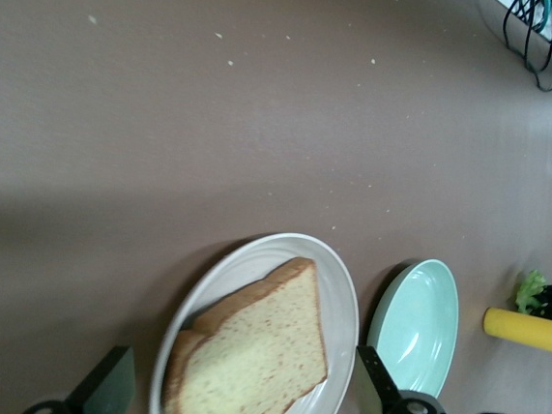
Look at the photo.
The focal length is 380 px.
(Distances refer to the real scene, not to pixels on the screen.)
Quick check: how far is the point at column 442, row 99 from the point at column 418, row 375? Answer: ~36.8cm
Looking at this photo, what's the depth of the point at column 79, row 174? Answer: I'd say 20.5cm.
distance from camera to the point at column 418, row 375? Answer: Around 49.1cm.
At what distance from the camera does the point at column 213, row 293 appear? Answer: The camera is 25.9cm from the point at column 213, row 293.
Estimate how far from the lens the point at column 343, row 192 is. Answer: Approximately 36.9cm.
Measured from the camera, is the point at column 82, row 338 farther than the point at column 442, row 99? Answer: no
